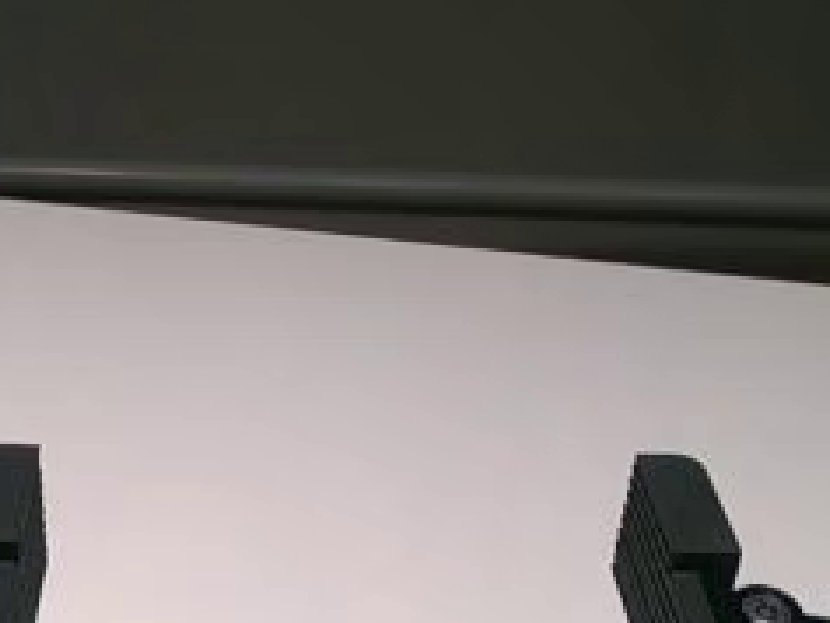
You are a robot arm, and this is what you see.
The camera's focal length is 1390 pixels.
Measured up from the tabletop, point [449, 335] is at 0 mm.
